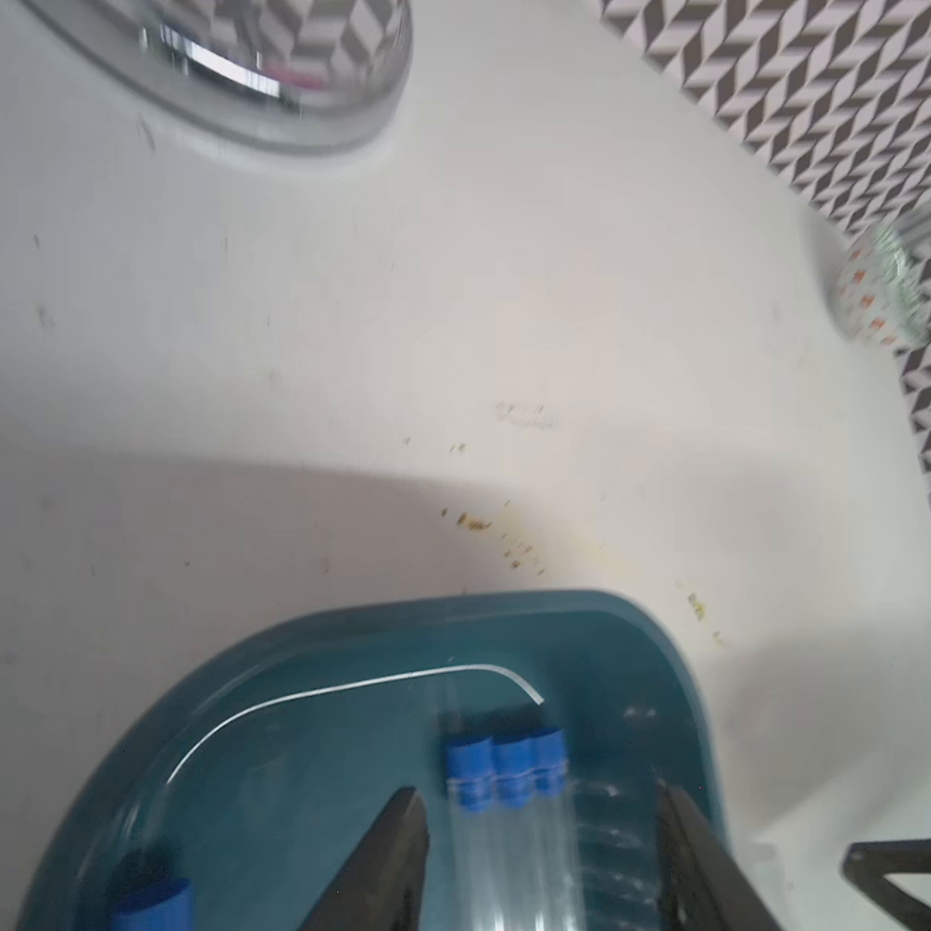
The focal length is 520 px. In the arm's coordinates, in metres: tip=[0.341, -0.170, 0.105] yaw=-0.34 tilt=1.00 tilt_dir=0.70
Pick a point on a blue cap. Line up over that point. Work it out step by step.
Blue cap: at (148, 903)
Going straight down, the gripper lands at: (328, 752)
Error right in the image ≈ -0.043 m
Error up in the image ≈ -0.027 m
Image right, in the arm's axes = (cos(yaw), sin(yaw)) = (cos(-0.34), sin(-0.34)) = (0.943, -0.333)
Image up, in the arm's axes = (-sin(yaw), cos(yaw)) = (0.333, 0.943)
Move = error right × image right + error up × image up = -0.043 × (0.943, -0.333) + (-0.027) × (0.333, 0.943) = (-0.050, -0.011) m
Target = tip + move = (0.341, -0.170) + (-0.050, -0.011) = (0.291, -0.181) m
Length of the move = √((-0.050)² + (-0.011)²) = 0.051 m
Already lined up (within 0.02 m)? 0.051 ≥ 0.02, so no
